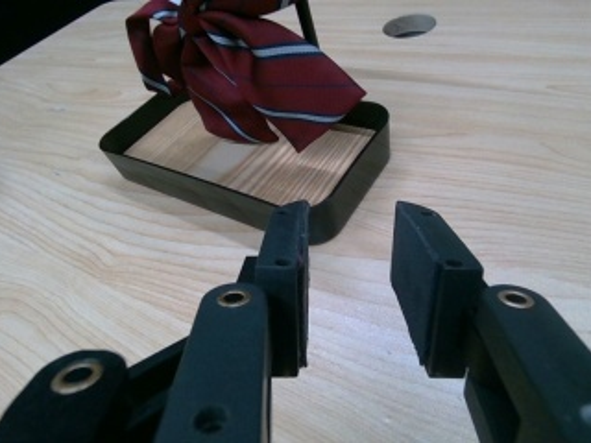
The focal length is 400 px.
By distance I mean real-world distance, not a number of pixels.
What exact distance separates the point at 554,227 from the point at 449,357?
0.153 meters

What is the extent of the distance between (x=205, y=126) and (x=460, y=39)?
0.739 feet

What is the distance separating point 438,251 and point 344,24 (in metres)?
0.388

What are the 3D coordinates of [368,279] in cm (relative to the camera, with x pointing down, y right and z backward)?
(2.9, 3.7, -20.1)

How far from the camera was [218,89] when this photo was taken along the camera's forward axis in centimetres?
25.1

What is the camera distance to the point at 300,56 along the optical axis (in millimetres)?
202

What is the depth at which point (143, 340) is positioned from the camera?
0.212 meters

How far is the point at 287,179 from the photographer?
0.253 meters

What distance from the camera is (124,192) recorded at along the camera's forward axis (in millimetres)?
304

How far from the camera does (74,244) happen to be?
27.9 cm

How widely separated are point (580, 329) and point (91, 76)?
0.519m

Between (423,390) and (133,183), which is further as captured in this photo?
(133,183)

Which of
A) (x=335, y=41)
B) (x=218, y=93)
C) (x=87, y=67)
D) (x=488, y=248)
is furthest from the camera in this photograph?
(x=87, y=67)

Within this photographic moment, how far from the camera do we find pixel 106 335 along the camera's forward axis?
22.1cm

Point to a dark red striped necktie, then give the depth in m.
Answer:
(237, 58), 0.219 m

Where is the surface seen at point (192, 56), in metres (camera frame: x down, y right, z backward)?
(-0.097, -0.060, -0.238)

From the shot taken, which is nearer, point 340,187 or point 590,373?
point 590,373

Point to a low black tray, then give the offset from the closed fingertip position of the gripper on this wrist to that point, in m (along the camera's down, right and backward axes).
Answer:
(348,198), offset (-0.019, 0.013, -0.107)

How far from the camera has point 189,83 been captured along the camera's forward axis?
0.854 feet
